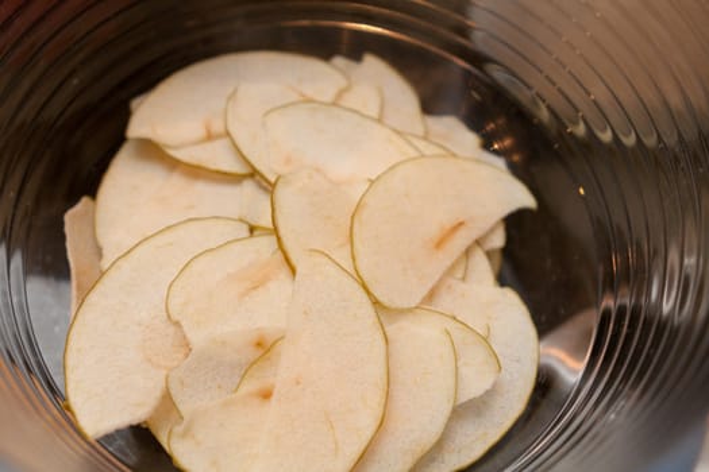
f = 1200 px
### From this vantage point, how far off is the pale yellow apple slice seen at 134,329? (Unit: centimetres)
33.6cm.

